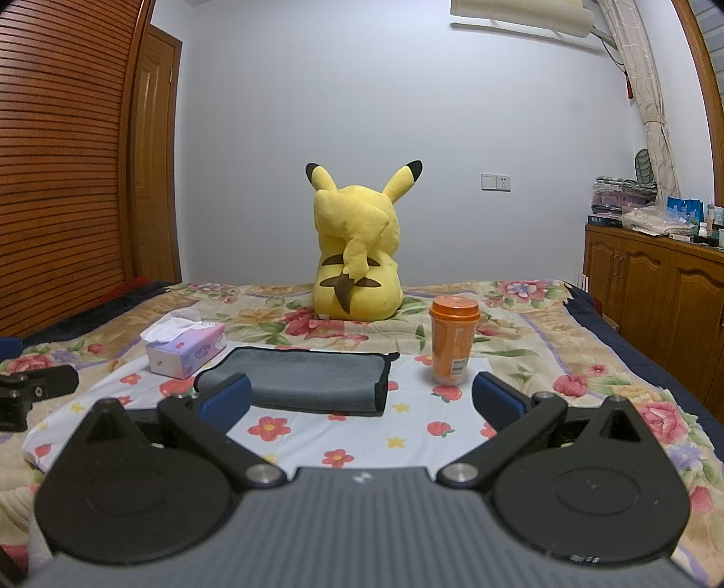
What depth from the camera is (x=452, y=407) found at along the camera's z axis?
46.2cm

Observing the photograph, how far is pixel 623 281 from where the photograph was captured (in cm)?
128.0

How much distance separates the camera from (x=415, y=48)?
1.52 metres

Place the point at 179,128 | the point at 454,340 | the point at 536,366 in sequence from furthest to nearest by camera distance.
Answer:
the point at 179,128 → the point at 536,366 → the point at 454,340

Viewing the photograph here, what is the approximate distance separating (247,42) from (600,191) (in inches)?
91.08

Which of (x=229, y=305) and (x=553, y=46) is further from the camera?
(x=553, y=46)

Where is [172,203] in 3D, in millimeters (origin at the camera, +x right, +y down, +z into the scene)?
(-1249, -608, 1866)

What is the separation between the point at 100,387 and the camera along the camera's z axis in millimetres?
445

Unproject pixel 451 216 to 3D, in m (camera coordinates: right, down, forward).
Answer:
(0.478, -0.439, 1.766)

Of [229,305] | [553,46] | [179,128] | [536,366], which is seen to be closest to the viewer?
[536,366]

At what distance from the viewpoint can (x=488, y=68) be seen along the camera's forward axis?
59.12 inches

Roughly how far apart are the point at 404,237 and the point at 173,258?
57.90 inches

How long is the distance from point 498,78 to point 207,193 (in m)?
1.89

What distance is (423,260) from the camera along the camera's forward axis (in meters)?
1.85

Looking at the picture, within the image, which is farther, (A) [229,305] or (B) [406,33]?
(B) [406,33]

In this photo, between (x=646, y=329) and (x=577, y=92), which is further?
(x=577, y=92)

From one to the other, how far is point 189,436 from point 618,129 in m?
2.37

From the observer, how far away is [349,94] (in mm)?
1641

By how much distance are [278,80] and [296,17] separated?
1.570ft

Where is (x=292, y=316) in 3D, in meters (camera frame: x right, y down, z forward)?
(-0.202, 0.056, 0.926)

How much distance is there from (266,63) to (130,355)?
185.4cm

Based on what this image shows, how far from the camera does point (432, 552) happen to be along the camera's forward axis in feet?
0.12

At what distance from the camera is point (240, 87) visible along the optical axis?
5.496 ft
